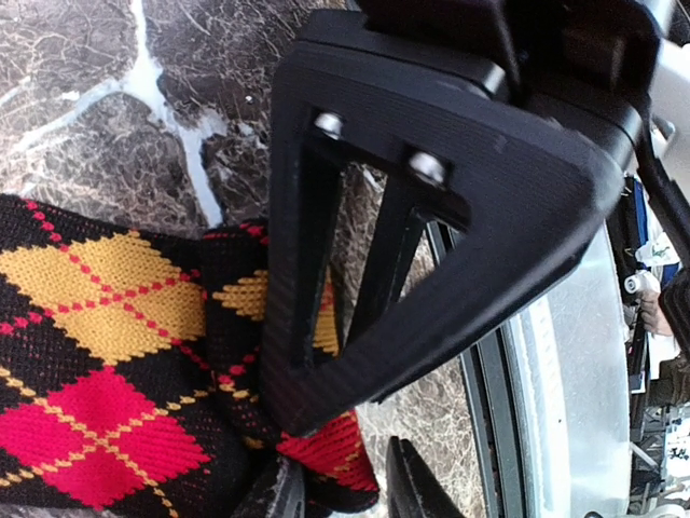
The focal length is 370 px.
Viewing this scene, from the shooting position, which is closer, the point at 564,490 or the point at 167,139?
the point at 167,139

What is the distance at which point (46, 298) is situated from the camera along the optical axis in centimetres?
6.3

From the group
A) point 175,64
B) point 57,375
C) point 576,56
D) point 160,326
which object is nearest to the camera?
point 576,56

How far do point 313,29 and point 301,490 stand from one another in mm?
101

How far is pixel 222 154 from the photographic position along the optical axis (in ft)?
0.356

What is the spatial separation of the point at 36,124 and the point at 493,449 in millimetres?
240

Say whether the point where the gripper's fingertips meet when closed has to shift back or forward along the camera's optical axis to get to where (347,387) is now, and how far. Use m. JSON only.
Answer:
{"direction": "back", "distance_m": 0.026}

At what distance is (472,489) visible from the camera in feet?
0.506

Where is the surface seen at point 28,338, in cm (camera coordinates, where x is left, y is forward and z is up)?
(6.4, 5.7, -1.6)

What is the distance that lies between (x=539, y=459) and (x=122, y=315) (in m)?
0.251

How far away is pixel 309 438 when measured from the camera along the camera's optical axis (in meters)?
0.078

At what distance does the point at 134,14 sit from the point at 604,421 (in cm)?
53.6

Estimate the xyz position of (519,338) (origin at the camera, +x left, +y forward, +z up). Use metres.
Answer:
(-0.109, 0.200, -0.046)

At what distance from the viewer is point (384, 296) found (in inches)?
4.57

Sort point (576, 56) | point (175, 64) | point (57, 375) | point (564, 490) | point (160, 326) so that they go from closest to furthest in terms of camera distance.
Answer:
1. point (576, 56)
2. point (57, 375)
3. point (160, 326)
4. point (175, 64)
5. point (564, 490)

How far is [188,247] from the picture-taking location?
0.092 metres

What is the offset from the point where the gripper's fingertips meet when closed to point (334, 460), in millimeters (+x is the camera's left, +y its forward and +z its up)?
(3, -14, 8)

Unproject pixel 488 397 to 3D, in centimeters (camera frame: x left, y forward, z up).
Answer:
(-8.1, 17.5, -7.2)

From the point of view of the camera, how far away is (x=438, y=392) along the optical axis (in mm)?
149

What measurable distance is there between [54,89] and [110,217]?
0.044 m

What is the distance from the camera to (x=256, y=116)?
119 millimetres

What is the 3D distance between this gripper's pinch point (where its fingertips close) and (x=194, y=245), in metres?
0.071

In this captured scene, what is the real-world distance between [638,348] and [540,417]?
587mm

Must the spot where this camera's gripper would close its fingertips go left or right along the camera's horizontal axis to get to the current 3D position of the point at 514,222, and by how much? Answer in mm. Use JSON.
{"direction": "right", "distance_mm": 20}

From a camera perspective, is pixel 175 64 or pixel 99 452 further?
pixel 175 64

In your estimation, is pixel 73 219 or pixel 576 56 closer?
pixel 576 56

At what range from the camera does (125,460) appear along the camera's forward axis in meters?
0.067
